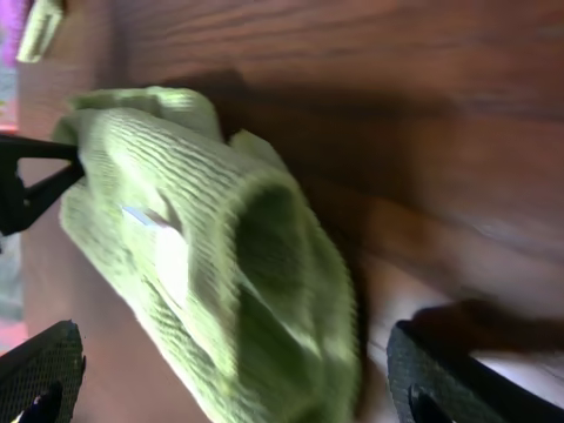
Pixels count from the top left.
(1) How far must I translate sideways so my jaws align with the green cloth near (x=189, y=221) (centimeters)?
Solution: Left by 1.1 cm
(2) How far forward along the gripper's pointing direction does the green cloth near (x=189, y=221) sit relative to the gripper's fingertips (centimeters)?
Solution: Roughly 1.8 cm
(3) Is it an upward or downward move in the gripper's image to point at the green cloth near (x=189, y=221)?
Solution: Up
